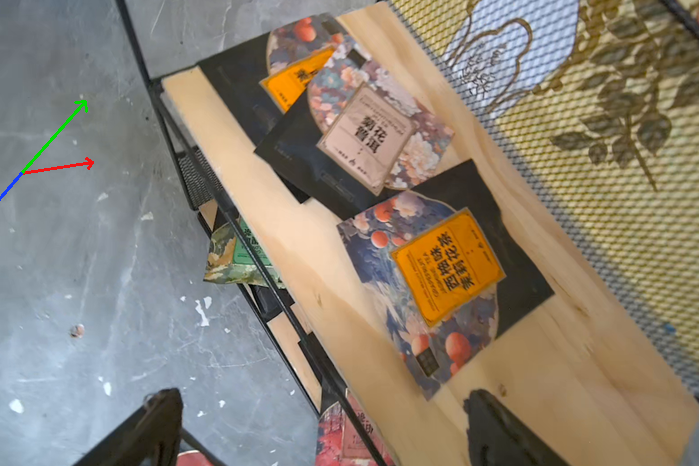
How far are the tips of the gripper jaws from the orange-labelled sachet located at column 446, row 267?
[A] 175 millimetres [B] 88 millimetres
B
